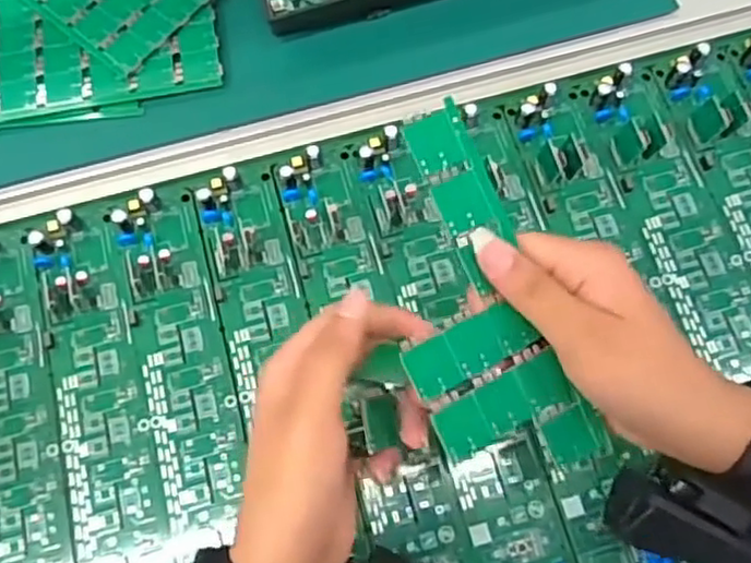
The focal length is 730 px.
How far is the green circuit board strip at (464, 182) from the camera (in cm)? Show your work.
Endpoints: (408, 122), (486, 288)
Real size ≈ 7.6 cm
Size in pixels = √((486 − 408)² + (288 − 122)²) = 183 px
Distance from the camera = focal length × real size ÷ size in pixels = 730 × 7.6 ÷ 183 = 30.3 cm
